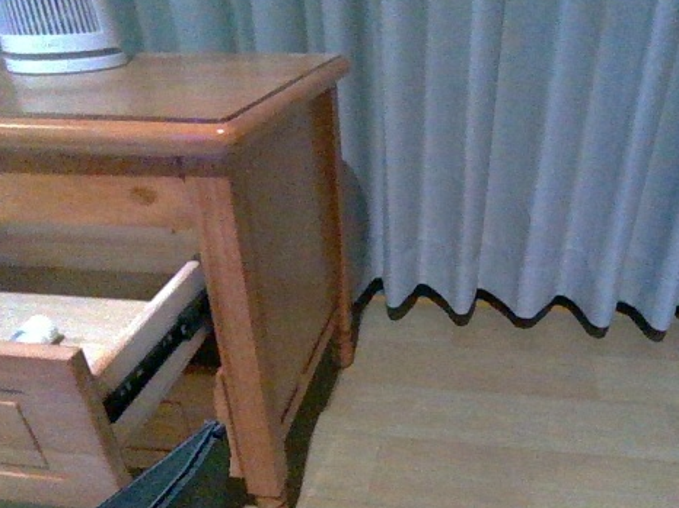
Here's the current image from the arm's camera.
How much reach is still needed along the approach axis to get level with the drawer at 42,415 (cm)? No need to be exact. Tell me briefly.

Looking down the gripper's axis, the fingertips are behind the drawer at 42,415 by 20 centimetres.

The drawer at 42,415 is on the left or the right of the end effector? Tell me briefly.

From the hand's current position, the drawer at 42,415 is to the left.

